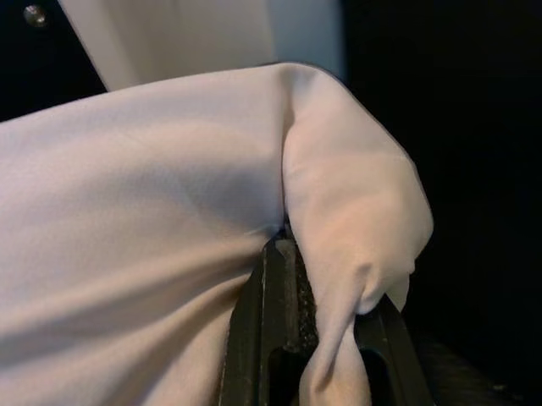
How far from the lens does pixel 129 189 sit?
0.09 m

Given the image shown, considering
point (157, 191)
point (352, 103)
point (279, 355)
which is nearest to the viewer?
point (279, 355)

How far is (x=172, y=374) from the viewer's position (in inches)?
2.79

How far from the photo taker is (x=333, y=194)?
0.292ft

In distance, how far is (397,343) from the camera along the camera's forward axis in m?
0.06

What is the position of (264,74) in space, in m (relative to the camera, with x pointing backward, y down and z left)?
(-0.117, -0.044, 0.002)

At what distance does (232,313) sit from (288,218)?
0.125 ft

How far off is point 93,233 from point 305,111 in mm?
76

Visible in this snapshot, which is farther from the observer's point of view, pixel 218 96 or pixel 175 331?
pixel 218 96

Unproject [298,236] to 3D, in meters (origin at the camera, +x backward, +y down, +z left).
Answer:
(-0.084, 0.009, -0.006)

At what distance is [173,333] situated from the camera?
7.6 centimetres

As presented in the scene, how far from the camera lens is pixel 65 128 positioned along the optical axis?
0.09 meters

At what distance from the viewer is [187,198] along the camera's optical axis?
0.09 meters

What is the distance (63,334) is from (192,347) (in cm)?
2.7

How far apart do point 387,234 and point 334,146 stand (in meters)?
0.04

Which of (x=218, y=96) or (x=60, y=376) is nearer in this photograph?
(x=60, y=376)

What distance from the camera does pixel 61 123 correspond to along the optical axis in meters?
0.09

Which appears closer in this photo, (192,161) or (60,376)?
(60,376)

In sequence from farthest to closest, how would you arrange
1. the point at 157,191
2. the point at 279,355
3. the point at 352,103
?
the point at 352,103 → the point at 157,191 → the point at 279,355

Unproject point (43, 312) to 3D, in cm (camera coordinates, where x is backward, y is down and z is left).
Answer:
(-7.0, 2.3, 4.7)

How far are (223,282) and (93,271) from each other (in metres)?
0.03

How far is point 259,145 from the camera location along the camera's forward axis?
10.2cm

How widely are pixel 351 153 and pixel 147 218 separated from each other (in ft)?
0.20
